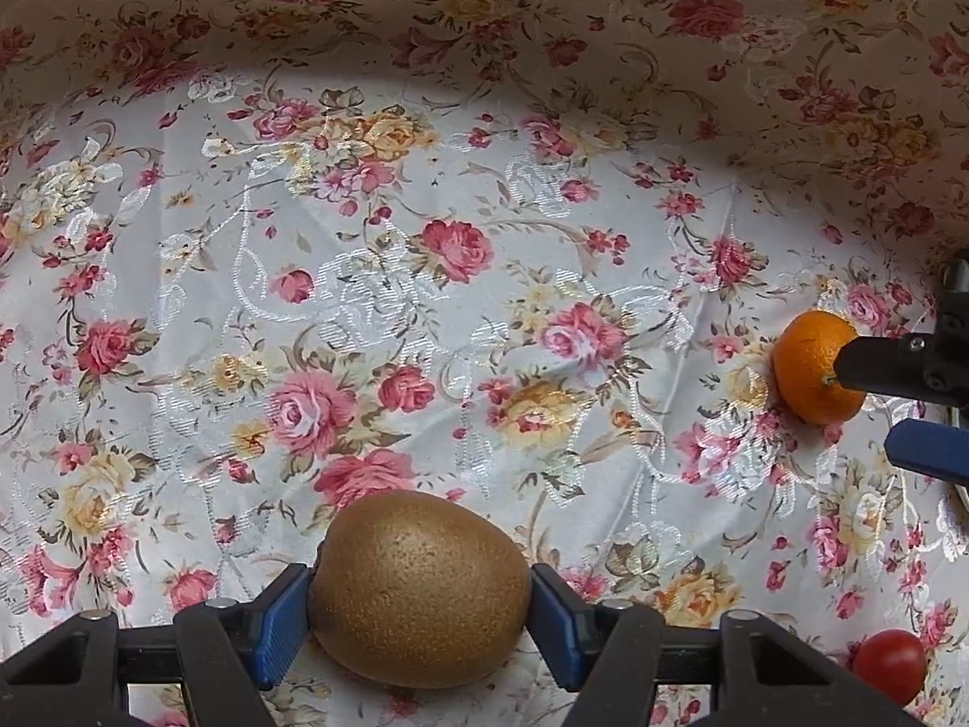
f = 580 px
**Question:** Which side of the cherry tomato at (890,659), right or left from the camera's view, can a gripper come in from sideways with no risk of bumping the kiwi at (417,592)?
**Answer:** right

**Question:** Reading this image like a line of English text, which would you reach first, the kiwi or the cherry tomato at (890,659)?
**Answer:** the kiwi

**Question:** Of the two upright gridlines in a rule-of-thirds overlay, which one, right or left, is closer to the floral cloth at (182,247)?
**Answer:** left

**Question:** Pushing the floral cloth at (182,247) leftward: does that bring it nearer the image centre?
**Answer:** no

